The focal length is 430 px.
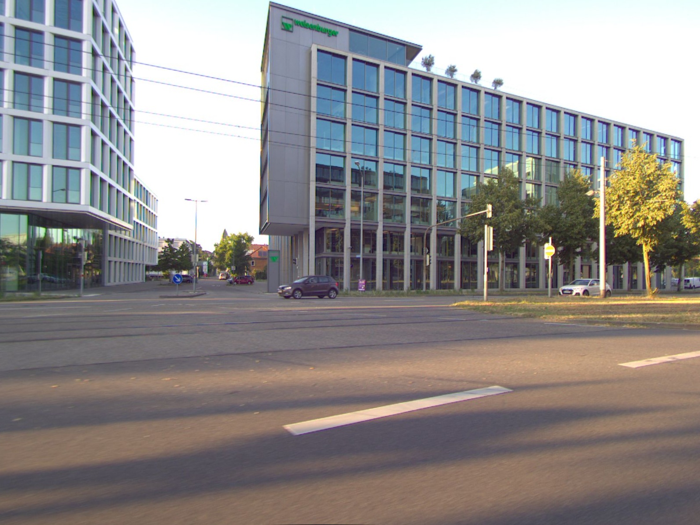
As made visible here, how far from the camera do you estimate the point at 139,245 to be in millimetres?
76162

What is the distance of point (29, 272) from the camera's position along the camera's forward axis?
34.9m

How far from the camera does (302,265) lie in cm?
4796

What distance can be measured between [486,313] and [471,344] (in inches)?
237

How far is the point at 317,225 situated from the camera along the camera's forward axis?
49.7 metres

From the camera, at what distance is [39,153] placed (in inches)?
1297

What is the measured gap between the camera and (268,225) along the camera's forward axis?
4920 cm

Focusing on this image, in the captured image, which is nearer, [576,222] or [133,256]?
[576,222]

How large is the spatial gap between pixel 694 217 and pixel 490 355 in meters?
38.2

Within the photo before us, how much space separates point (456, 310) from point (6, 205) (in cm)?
3569

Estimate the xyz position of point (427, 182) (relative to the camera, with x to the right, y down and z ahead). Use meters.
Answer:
(9.21, -9.22, 52.33)

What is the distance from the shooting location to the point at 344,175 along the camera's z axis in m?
46.3

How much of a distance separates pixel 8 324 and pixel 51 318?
142 cm

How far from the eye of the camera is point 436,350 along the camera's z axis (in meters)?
7.67

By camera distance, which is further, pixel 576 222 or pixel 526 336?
pixel 576 222

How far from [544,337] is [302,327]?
5.22 m

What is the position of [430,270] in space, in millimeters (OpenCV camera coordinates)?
(9489, 897, 51657)

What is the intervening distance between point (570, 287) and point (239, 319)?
88.1 feet

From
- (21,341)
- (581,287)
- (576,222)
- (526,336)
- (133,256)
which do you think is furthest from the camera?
(133,256)

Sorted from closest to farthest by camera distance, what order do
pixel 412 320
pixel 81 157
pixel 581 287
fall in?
pixel 412 320
pixel 581 287
pixel 81 157

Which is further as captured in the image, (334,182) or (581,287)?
(334,182)

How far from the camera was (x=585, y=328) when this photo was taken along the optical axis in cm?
1104

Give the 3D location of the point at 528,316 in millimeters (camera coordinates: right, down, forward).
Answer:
(5345, 1558, 13231)
